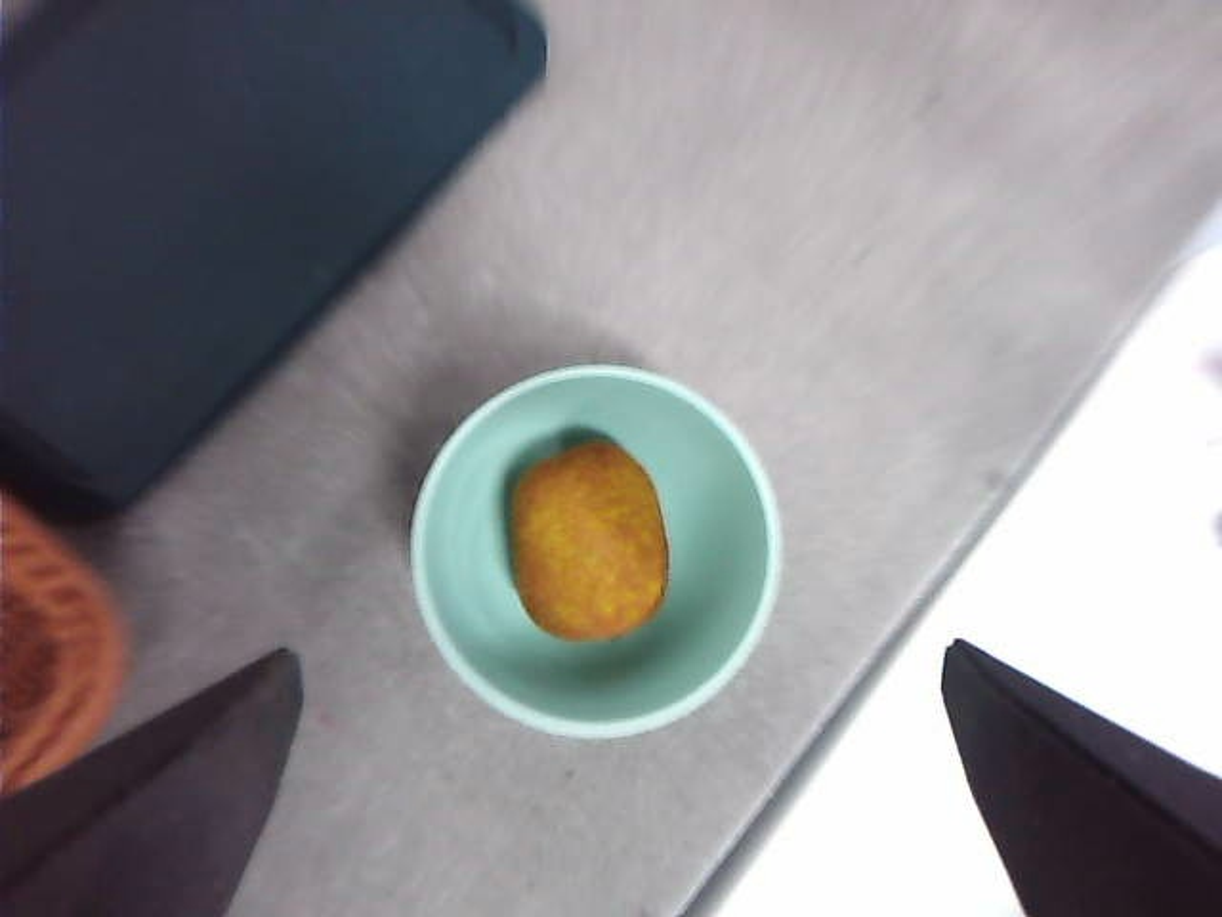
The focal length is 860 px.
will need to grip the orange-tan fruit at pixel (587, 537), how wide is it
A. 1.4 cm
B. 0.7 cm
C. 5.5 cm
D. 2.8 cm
C. 5.5 cm
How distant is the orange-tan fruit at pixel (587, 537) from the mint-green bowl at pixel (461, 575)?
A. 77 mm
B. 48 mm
B. 48 mm
